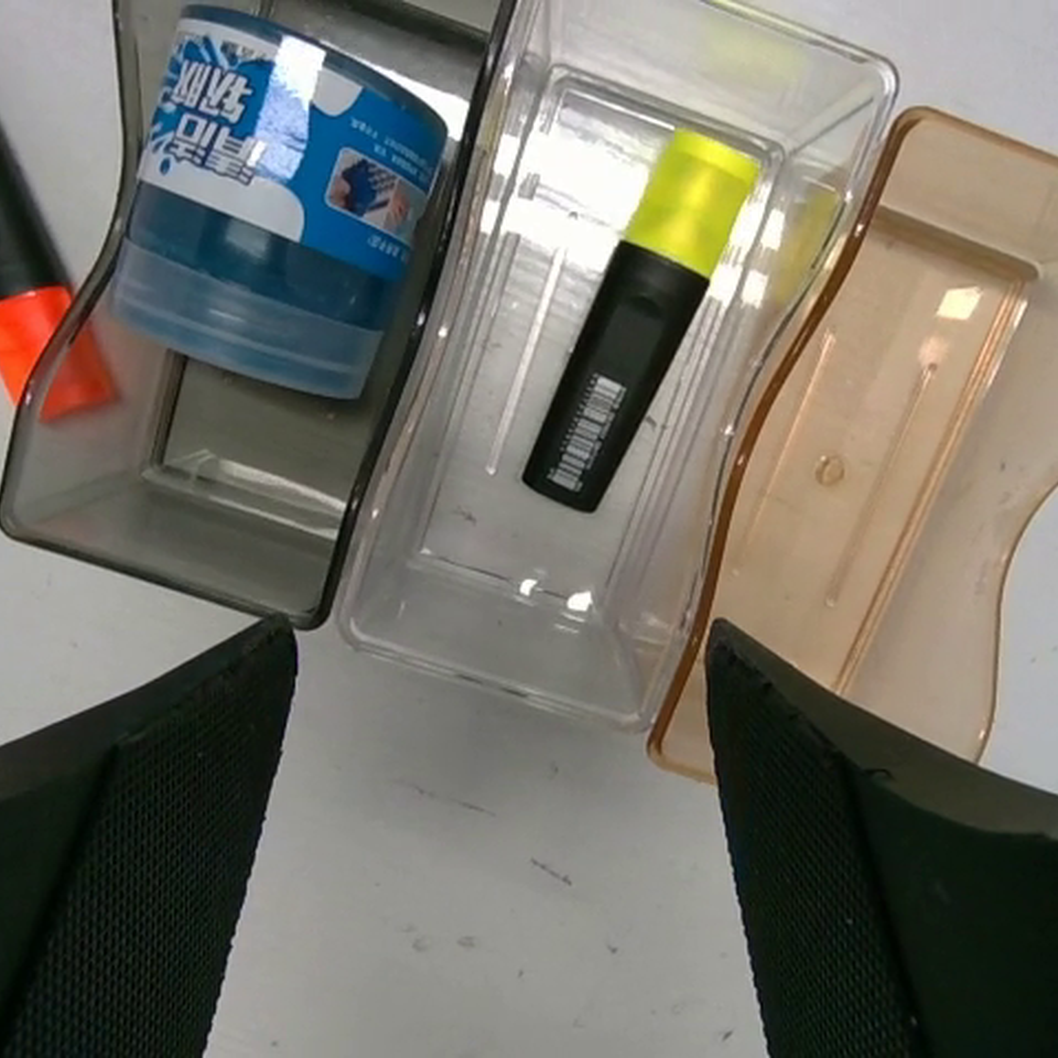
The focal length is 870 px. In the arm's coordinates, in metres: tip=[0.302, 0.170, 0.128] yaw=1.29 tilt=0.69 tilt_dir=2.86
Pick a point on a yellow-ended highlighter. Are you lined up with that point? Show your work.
Yellow-ended highlighter: at (662, 263)
Spot straight below the gripper: (515, 521)
Gap right in the picture ≈ 0.039 m
Gap up in the picture ≈ 0.074 m
Picture right, in the arm's axes = (cos(yaw), sin(yaw)) = (cos(1.29), sin(1.29)) = (0.277, 0.961)
Picture up, in the arm's axes = (-sin(yaw), cos(yaw)) = (-0.961, 0.277)
Move = gap right × picture right + gap up × picture up = 0.039 × (0.277, 0.961) + 0.074 × (-0.961, 0.277) = (-0.060, 0.058) m
New position = tip + move = (0.302, 0.170) + (-0.060, 0.058) = (0.242, 0.228) m
Length of the move = √((-0.060)² + 0.058²) = 0.083 m
Lined up (within 0.02 m)? 0.083 ≥ 0.02, so no
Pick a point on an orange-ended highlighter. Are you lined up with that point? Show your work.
Orange-ended highlighter: at (7, 265)
Spot straight below the gripper: (515, 521)
Gap right in the picture ≈ -0.138 m
Gap up in the picture ≈ 0.074 m
Picture right, in the arm's axes = (cos(yaw), sin(yaw)) = (cos(1.29), sin(1.29)) = (0.277, 0.961)
Picture up, in the arm's axes = (-sin(yaw), cos(yaw)) = (-0.961, 0.277)
Move = gap right × picture right + gap up × picture up = -0.138 × (0.277, 0.961) + 0.074 × (-0.961, 0.277) = (-0.109, -0.112) m
New position = tip + move = (0.302, 0.170) + (-0.109, -0.112) = (0.193, 0.058) m
Length of the move = √((-0.109)² + (-0.112)²) = 0.156 m
Lined up (within 0.02 m)? 0.156 ≥ 0.02, so no
